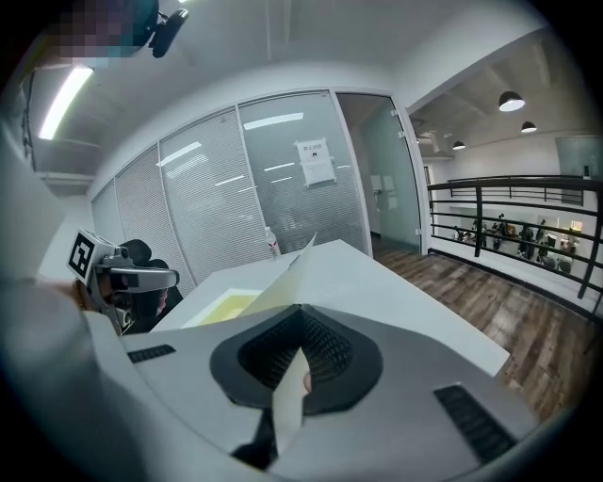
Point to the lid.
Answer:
[282,274]

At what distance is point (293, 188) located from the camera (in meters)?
1.373

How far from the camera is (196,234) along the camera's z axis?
1337 millimetres

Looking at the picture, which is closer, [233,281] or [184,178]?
[233,281]

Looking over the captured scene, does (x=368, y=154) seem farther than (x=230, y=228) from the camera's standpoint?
Yes

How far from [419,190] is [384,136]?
91.1 cm

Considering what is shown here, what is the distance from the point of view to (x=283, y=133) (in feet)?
4.097

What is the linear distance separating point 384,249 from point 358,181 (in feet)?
4.795

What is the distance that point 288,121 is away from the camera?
1.228 meters

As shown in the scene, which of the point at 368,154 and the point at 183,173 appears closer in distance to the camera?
the point at 183,173

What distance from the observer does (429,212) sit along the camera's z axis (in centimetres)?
152.5

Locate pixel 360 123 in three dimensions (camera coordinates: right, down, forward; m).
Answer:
(0.954, -1.926, 1.911)

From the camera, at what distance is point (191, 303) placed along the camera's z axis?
0.543 meters

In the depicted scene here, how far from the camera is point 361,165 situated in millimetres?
2385

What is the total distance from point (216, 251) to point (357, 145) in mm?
2811

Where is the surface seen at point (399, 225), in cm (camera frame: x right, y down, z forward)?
(151.8, -20.6, 198.8)

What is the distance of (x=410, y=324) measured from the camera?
247mm

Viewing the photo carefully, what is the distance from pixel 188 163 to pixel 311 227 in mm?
1517
